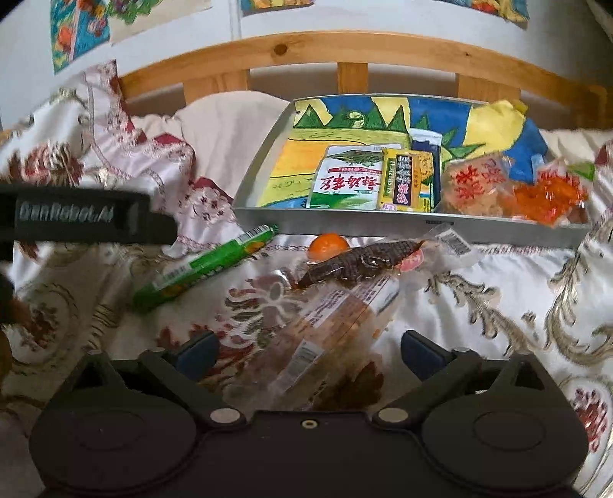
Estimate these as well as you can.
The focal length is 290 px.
- viewer distance to pixel [378, 166]: 28.5 cm.
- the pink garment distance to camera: Not visible.
- yellow packet position in the image: [406, 182]
- distance from camera to the wooden bed rail at pixel [345, 46]: 32.2 cm.
